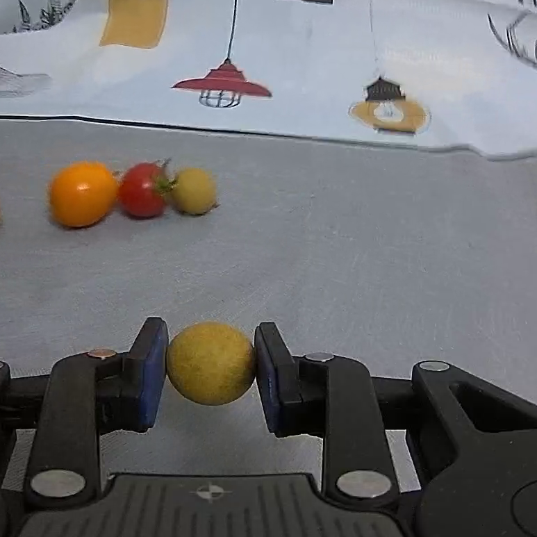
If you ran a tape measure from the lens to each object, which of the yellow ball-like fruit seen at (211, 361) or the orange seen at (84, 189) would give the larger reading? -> the orange
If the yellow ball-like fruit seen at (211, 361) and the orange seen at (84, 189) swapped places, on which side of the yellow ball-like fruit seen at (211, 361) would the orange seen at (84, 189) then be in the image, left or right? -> right
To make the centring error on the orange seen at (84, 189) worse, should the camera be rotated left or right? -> right
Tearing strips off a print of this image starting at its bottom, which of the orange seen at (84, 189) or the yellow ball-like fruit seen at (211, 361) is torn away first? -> the yellow ball-like fruit
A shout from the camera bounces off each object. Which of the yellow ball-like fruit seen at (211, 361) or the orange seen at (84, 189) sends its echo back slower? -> the orange
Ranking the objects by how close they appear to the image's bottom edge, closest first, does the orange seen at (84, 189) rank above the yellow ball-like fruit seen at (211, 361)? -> no
